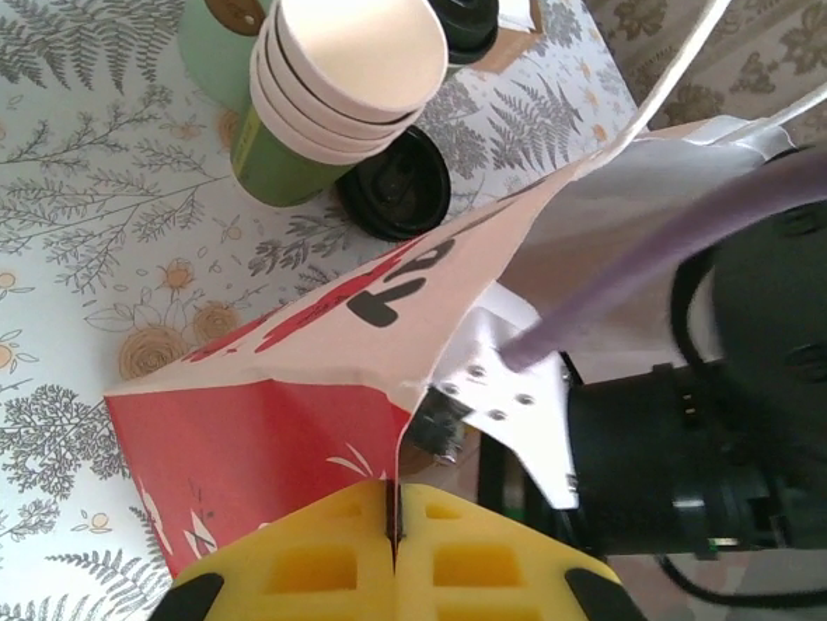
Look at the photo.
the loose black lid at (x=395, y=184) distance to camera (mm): 417
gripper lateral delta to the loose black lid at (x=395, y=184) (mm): 7 to the right
